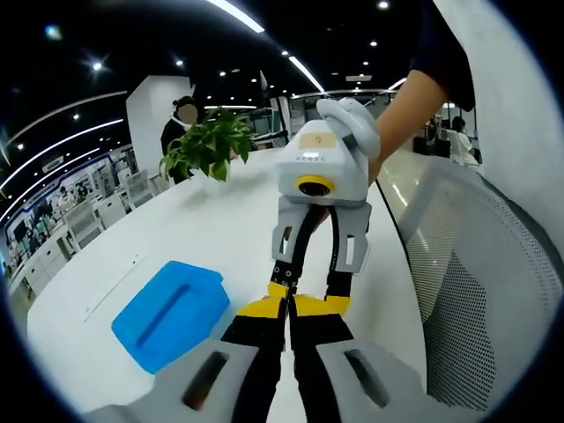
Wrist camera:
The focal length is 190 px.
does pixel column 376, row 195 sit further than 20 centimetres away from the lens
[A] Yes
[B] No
A
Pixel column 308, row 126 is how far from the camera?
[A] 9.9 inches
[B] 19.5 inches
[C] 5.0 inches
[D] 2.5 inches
C
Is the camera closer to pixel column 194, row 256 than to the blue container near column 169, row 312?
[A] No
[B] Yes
A
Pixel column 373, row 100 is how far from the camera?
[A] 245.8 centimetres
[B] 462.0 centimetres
B
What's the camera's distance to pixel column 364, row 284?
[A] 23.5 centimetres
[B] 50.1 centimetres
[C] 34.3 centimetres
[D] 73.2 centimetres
A
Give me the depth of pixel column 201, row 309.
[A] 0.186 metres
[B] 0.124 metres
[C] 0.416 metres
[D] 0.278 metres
A
